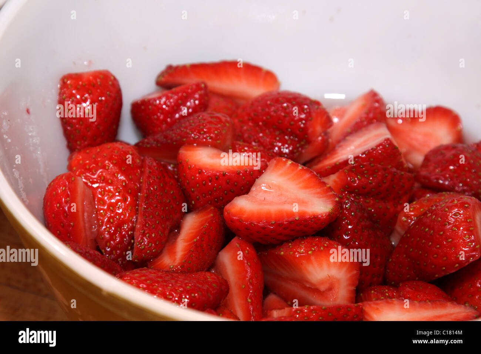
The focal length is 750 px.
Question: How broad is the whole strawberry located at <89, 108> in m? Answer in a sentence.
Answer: My estimate is 0.024 m.

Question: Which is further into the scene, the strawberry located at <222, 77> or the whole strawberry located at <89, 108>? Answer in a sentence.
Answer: That would be the strawberry.

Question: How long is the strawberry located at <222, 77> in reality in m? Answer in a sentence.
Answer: I'd say 0.044 m.

